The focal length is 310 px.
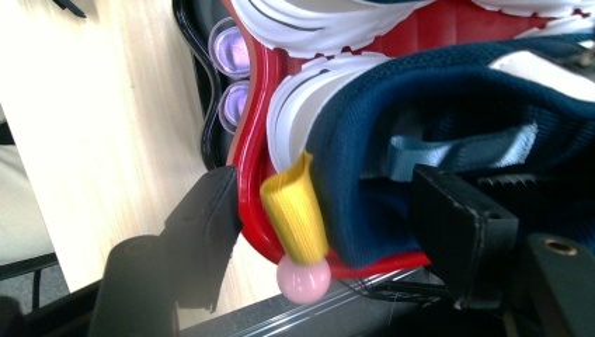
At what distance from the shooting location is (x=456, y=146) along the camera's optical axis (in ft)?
0.394

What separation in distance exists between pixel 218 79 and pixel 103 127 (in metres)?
0.195

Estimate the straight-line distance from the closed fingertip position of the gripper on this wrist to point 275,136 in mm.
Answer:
62

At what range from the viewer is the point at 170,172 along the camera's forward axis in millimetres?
458

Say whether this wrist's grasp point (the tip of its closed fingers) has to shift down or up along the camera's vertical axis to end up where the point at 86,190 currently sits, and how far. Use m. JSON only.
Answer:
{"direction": "down", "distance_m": 0.025}

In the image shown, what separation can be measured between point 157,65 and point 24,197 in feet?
0.959

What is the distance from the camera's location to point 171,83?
0.437 m

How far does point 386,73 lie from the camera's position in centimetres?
9.3

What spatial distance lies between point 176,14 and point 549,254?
0.376m

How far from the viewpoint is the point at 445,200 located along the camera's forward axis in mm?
79

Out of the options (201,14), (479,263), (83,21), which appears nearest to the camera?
(479,263)

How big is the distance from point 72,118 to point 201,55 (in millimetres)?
210

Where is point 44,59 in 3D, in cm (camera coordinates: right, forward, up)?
(-32.0, 38.3, 13.7)

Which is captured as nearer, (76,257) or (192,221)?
(192,221)

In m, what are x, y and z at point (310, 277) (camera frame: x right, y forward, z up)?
(0.007, 0.163, -0.059)

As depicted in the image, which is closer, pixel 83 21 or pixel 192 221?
pixel 192 221

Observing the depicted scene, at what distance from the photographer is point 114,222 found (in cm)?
44.3

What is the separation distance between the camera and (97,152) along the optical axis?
421 mm

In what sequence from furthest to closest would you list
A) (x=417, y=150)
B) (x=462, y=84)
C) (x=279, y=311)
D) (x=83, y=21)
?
1. (x=279, y=311)
2. (x=83, y=21)
3. (x=417, y=150)
4. (x=462, y=84)

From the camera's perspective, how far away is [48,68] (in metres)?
0.386

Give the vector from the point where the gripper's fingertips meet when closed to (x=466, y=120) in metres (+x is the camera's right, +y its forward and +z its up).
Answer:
(0.057, 0.005, 0.025)

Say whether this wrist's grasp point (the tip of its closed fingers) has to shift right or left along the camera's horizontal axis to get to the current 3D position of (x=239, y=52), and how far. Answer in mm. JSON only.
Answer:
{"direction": "left", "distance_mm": 72}

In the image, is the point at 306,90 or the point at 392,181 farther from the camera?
the point at 306,90

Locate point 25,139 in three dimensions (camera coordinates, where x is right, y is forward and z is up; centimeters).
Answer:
(-35.1, 39.2, 3.6)

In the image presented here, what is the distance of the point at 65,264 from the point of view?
431 mm

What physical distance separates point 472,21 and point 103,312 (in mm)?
185

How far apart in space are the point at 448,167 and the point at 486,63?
45 millimetres
